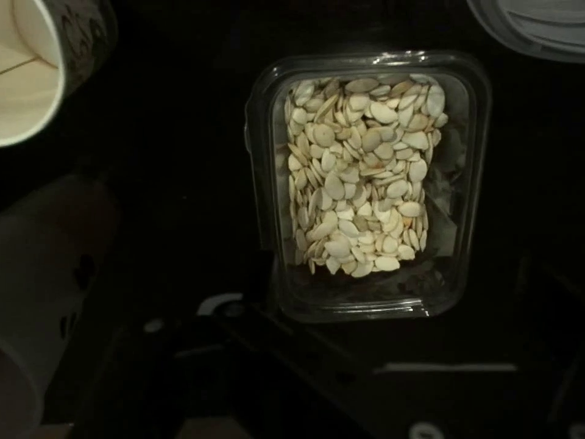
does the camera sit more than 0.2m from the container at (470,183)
Yep.

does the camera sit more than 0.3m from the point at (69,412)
Yep.

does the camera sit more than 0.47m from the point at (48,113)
Nope.

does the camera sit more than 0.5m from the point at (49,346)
Nope.

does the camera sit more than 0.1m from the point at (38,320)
Yep.

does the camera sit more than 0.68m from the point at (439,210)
Nope.

